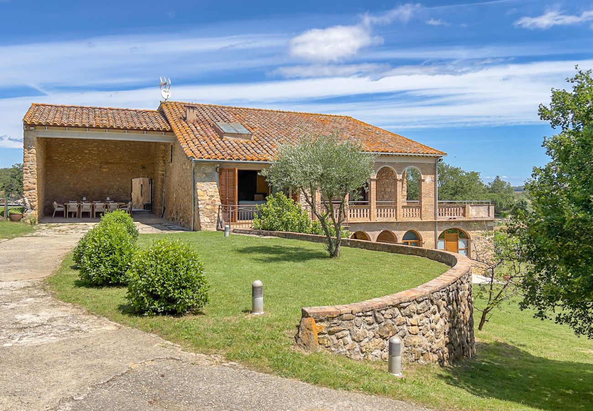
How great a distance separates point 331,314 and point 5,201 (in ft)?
57.5

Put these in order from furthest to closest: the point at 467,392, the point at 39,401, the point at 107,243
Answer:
the point at 107,243, the point at 467,392, the point at 39,401

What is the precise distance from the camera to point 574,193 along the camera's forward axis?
712 cm

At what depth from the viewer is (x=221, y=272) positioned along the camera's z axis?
9641mm

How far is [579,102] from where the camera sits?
9852mm

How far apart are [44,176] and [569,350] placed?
21263 millimetres

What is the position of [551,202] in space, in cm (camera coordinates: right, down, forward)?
(428, -5, 803)

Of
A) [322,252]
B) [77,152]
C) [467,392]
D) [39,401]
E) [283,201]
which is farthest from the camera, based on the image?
[77,152]

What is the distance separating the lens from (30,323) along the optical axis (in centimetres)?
616

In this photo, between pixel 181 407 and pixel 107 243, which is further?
pixel 107 243

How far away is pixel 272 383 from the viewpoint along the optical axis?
471 cm

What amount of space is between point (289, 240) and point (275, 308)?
8.33 meters

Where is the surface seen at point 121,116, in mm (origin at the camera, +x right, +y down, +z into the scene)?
(-7724, -3938, 21125)

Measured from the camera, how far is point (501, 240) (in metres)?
10.3

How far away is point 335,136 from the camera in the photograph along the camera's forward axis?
495 inches

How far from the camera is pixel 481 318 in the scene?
39.6 feet

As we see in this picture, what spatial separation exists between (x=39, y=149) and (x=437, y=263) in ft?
53.0

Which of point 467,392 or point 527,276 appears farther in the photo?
point 527,276

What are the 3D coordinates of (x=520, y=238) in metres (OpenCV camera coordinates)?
(4.17, 0.61, 8.91)

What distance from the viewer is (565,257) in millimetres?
7598

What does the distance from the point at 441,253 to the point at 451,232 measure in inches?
544

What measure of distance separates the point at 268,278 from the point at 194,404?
4.95 m

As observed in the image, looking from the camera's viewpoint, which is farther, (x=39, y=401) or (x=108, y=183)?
(x=108, y=183)
